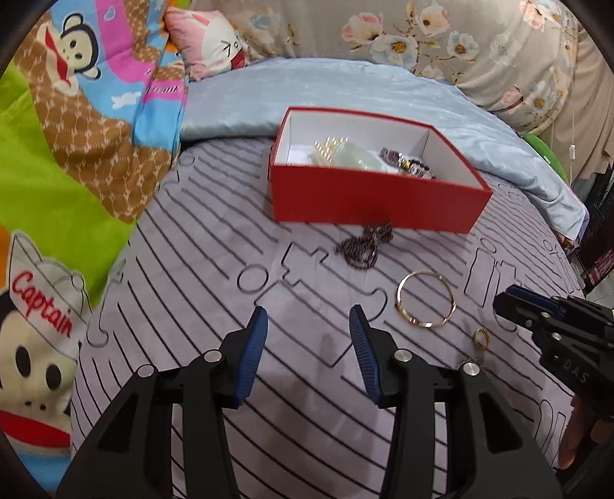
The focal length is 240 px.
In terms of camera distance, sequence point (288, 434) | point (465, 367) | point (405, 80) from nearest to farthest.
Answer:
point (465, 367), point (288, 434), point (405, 80)

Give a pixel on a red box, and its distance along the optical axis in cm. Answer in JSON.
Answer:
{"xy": [368, 197], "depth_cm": 20.4}

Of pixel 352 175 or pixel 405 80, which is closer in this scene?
pixel 352 175

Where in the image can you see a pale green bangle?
(355, 156)

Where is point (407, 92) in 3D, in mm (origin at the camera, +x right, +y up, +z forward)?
(329, 513, 599)

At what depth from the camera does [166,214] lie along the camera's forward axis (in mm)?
230

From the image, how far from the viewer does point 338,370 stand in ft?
0.48

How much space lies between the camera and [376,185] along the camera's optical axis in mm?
193

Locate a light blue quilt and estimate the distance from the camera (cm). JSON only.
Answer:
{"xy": [345, 88], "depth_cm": 50.8}

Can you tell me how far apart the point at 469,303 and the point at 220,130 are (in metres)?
0.41

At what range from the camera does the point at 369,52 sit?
758 millimetres

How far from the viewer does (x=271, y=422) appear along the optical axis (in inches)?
4.74

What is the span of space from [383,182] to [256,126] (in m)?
0.24

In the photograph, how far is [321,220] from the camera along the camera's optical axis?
229 millimetres

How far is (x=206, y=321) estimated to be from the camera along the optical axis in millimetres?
160

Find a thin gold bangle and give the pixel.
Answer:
[425, 304]

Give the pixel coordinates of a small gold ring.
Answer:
(480, 337)

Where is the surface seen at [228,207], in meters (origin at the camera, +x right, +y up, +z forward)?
(-0.084, 0.044, 0.240)

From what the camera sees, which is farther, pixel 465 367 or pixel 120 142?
pixel 120 142

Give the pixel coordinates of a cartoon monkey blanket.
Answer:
(76, 153)

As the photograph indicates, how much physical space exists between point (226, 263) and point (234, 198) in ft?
0.29

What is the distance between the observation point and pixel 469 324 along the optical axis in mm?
167

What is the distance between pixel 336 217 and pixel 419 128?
233 millimetres
